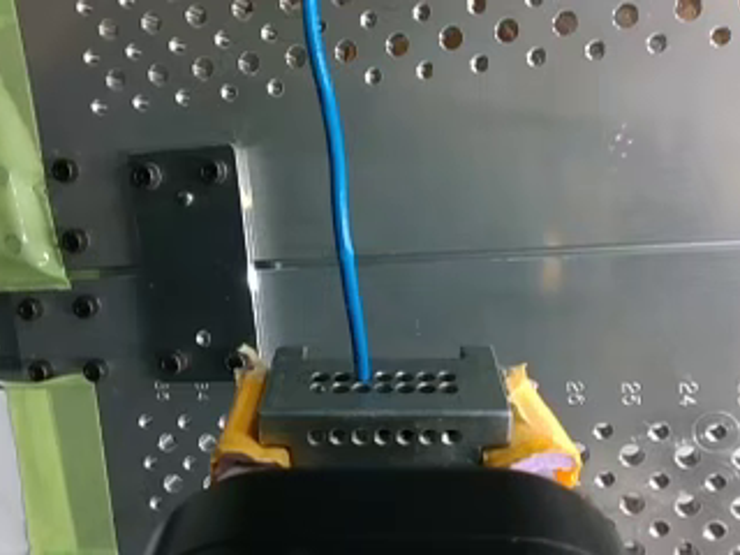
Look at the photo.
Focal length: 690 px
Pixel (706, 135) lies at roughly 24.3 cm from the camera.
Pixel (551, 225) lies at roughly 26.1 cm from the camera.
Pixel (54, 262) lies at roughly 31.5 cm from the camera.
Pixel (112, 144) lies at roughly 29.9 cm from the camera.
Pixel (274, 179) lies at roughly 28.5 cm from the camera.
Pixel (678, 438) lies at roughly 26.3 cm from the camera.
